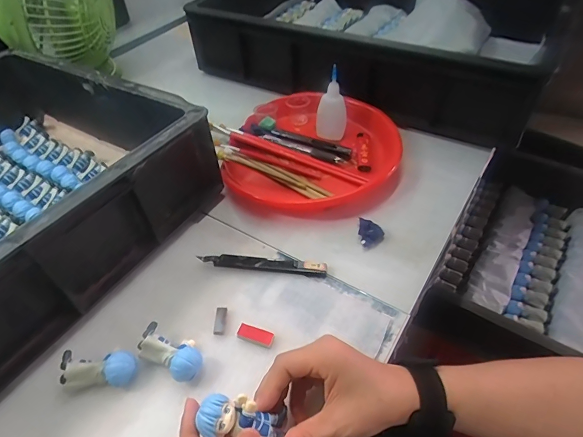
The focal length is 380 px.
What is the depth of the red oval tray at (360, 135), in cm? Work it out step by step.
Opposite edges: (221, 165), (400, 165)
Physical span: about 25.3 cm
Apparent span = 400 - 221 = 179 px
Distance from the camera = focal length * physical span / apparent span = 380 * 25.3 / 179 = 53.7 cm
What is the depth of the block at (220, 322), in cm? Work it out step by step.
Opposite edges: (222, 307), (218, 335)
Physical span: about 2.8 cm
Apparent span = sqrt((222 - 218)^2 + (335 - 307)^2) = 28 px
Distance from the camera = focal length * physical span / apparent span = 380 * 2.8 / 28 = 38.0 cm
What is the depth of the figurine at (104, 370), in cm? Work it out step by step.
Opposite edges: (60, 368), (137, 369)
Physical span: about 6.8 cm
Apparent span = sqrt((137 - 60)^2 + (369 - 368)^2) = 77 px
Distance from the camera = focal length * physical span / apparent span = 380 * 6.8 / 77 = 33.6 cm
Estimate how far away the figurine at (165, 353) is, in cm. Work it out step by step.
Opposite edges: (142, 333), (200, 371)
Physical span: about 6.2 cm
Apparent span = sqrt((200 - 142)^2 + (371 - 333)^2) = 69 px
Distance from the camera = focal length * physical span / apparent span = 380 * 6.2 / 69 = 34.1 cm
